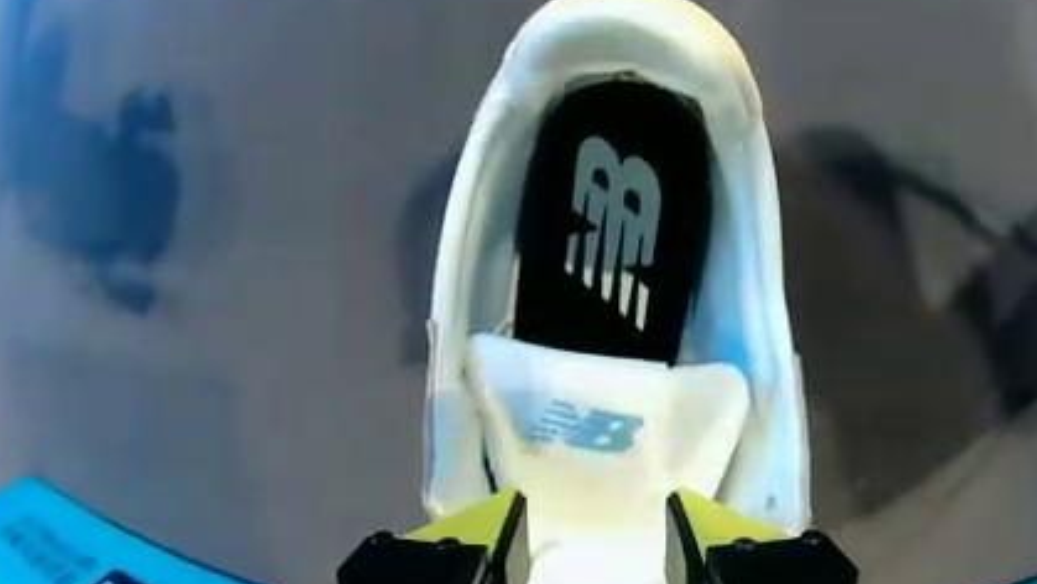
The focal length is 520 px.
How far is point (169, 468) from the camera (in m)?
0.232
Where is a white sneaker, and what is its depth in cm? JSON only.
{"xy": [662, 223], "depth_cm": 15.8}
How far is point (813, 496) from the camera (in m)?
0.219
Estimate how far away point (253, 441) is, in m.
0.226
